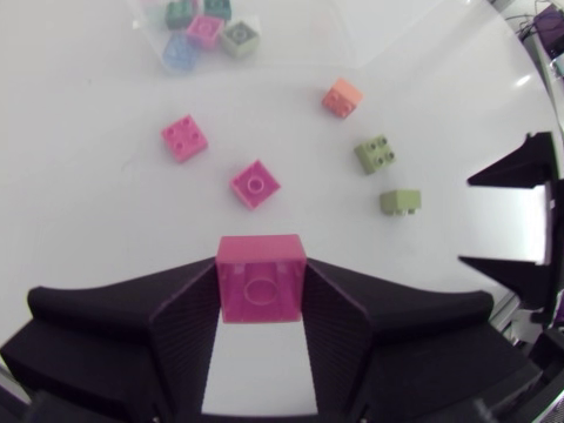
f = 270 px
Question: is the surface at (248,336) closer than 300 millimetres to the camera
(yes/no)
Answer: Yes

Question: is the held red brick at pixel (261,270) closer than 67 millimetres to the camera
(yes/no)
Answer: No

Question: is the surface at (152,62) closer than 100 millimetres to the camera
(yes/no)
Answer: No

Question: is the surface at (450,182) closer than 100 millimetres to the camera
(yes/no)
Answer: No

